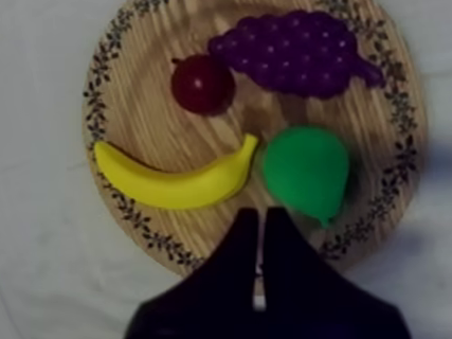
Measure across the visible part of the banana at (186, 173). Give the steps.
Physical size ≈ 13.5 cm
Edges: (106, 177), (249, 170)
Apparent size = √((249 − 106)² + (177 − 170)²) = 143 px
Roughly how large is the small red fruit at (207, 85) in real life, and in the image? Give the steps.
Physical size ≈ 5.4 cm
Edges: (172, 85), (234, 85)
Apparent size = 234 − 172 = 62 px
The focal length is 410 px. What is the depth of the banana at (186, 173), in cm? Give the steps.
Distance from the camera = focal length × physical size ÷ apparent size = 410 × 13.5 ÷ 143 = 38.7 cm
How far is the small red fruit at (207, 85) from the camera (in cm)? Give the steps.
Distance from the camera = focal length × physical size ÷ apparent size = 410 × 5.4 ÷ 62 = 35.7 cm
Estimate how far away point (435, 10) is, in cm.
31.4
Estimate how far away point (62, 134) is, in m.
0.42
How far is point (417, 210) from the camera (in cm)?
35.4
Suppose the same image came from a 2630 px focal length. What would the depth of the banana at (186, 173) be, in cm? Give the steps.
Distance from the camera = focal length × physical size ÷ apparent size = 2630 × 13.5 ÷ 143 = 248.3 cm
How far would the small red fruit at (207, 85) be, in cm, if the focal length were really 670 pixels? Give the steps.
Distance from the camera = focal length × physical size ÷ apparent size = 670 × 5.4 ÷ 62 = 58.4 cm
